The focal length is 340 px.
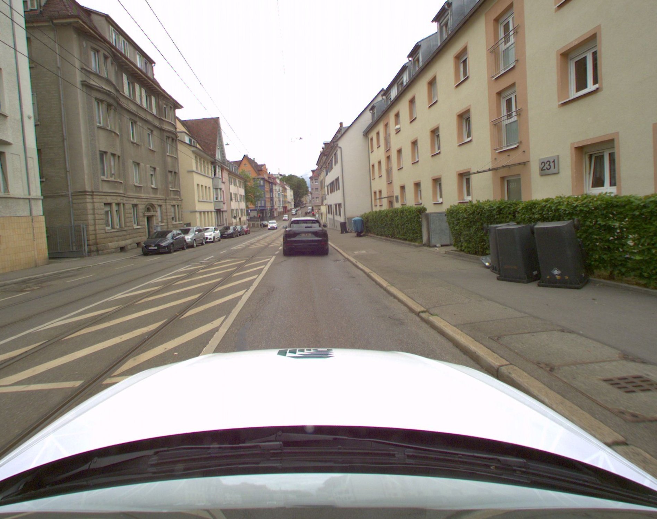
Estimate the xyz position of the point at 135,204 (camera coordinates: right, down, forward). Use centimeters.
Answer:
(-1463, -404, 2401)

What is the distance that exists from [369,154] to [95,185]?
2422cm

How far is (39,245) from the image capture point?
14.3m

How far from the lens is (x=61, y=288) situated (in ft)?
30.0

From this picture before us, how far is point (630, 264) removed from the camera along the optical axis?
17.5ft

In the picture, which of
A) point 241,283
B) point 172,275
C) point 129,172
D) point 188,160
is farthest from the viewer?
point 188,160

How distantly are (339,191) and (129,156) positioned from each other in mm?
20667

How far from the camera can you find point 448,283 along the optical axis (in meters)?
6.92

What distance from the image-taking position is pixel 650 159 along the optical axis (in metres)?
7.55

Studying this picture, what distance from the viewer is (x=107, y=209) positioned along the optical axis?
2008 cm

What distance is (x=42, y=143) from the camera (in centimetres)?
1745

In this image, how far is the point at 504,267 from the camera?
6.67m

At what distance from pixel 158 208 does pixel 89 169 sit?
10.1 meters

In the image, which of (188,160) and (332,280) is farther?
(188,160)

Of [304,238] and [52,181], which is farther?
[52,181]

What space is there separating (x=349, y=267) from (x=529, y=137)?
7.04 m

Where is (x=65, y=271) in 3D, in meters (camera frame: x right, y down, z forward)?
(-10.93, 0.50, 13.24)

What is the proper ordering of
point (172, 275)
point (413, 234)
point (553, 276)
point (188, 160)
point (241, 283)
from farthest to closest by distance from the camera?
point (188, 160), point (413, 234), point (172, 275), point (241, 283), point (553, 276)

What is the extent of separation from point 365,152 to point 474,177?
70.4 ft

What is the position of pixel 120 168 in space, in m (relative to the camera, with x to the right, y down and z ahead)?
(-14.40, -6.15, 21.61)

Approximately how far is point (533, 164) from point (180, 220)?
30058 millimetres

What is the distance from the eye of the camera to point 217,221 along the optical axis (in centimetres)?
4797

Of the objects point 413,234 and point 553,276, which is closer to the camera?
point 553,276
